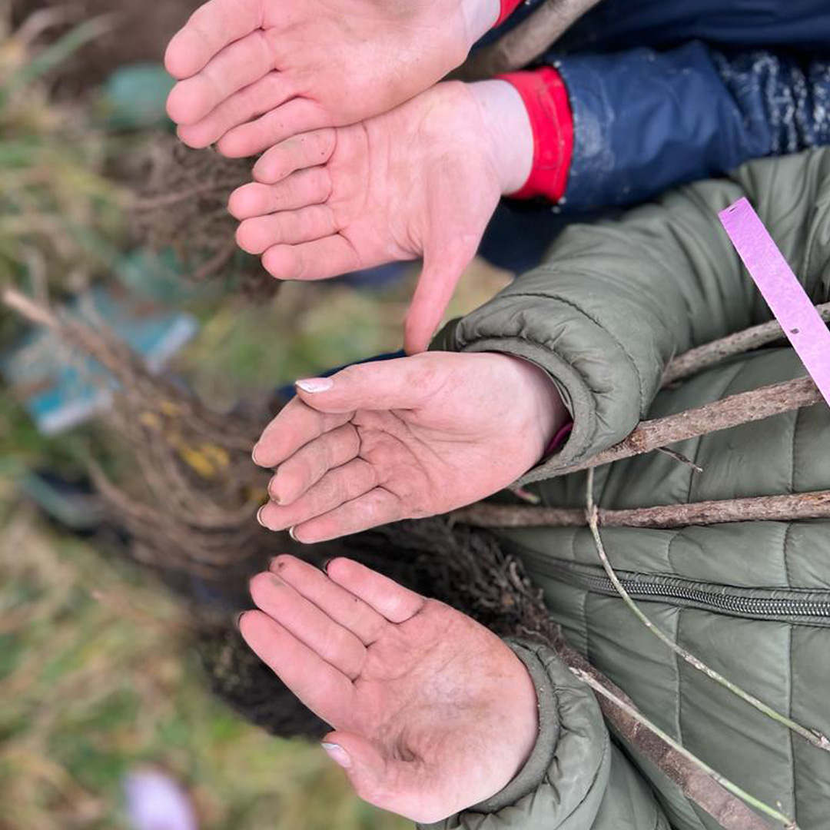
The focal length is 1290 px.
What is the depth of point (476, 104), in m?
0.80
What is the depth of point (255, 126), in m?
0.75
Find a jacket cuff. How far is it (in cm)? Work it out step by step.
Position in the image: (542, 740)
Edges: (512, 803), (535, 649)
Size in the image = sqrt((535 - 512)^2 + (803 - 649)^2) = 156 px
Actual size: about 8.4 cm
Distance from the camera = focal length * actual size / size in the image = 1290 * 8.4 / 156 = 69.5 cm
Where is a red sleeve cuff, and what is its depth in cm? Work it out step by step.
Position in the image: (546, 131)
Edges: (540, 70), (552, 200)
Size in the image = sqrt((552 - 540)^2 + (200 - 70)^2) = 131 px
Actual size: about 8.4 cm
Distance from the camera = focal length * actual size / size in the image = 1290 * 8.4 / 131 = 82.7 cm
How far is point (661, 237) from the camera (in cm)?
81.1
